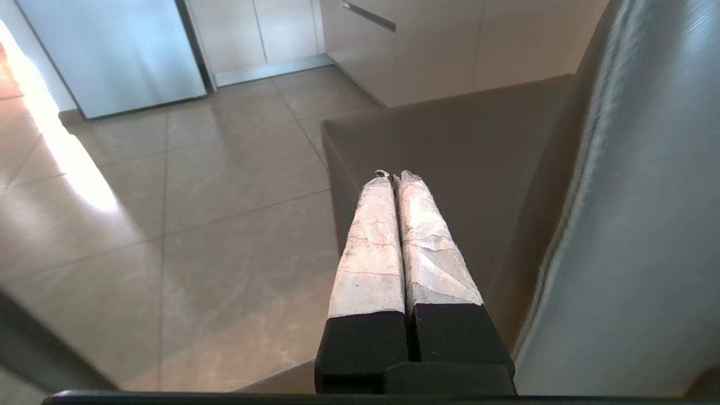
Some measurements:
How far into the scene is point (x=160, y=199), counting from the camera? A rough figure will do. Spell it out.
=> One hundred twenty-nine centimetres
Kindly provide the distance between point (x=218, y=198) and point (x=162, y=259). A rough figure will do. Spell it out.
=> Twenty-nine centimetres
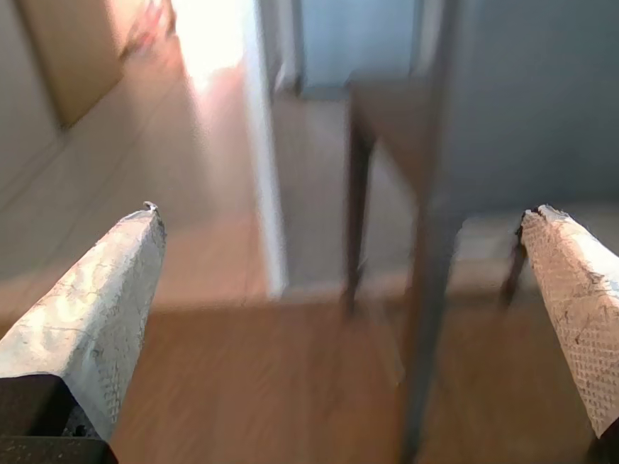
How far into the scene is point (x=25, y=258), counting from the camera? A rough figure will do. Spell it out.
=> One hundred thirty-three centimetres
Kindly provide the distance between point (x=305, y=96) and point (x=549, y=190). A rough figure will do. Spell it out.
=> Two hundred fifteen centimetres
